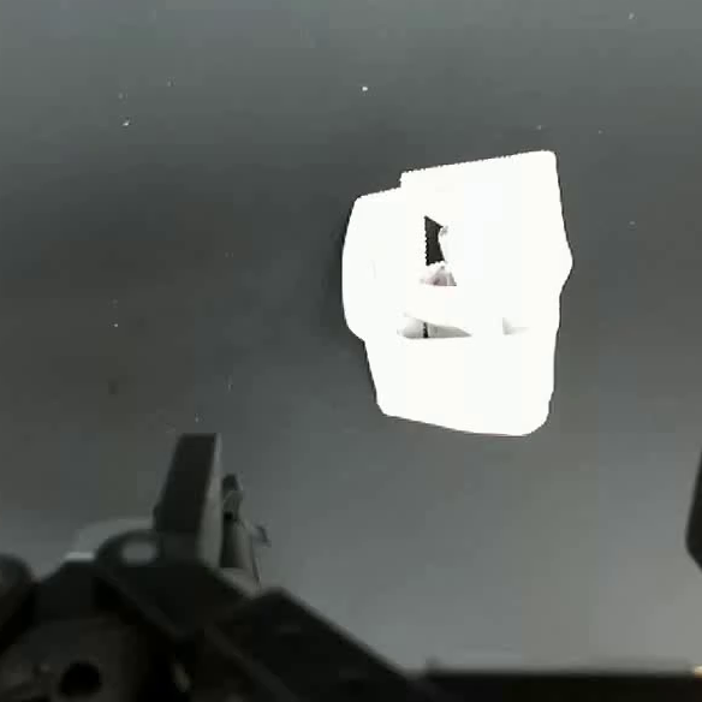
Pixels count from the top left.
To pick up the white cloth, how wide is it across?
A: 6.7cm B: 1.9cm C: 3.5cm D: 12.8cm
D: 12.8cm
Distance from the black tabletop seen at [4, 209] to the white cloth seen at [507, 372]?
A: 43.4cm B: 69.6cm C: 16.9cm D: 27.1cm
D: 27.1cm
